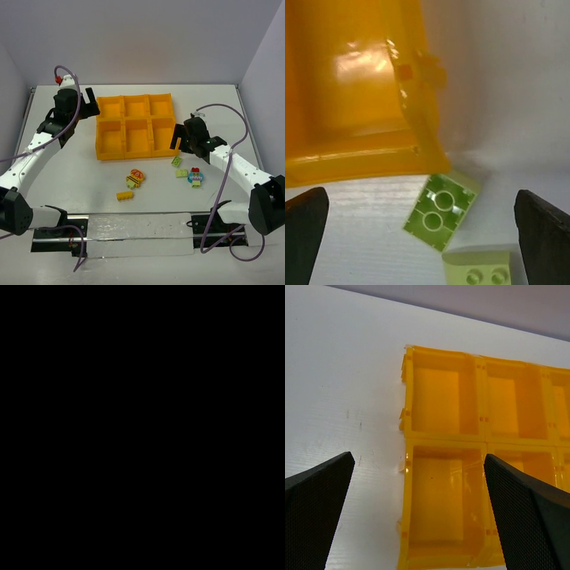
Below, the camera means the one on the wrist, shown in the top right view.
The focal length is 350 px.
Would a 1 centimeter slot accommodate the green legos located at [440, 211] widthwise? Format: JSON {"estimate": false}
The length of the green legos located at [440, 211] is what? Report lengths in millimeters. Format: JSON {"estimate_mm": 49}
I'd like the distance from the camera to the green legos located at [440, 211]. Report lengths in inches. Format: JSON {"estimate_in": 9}
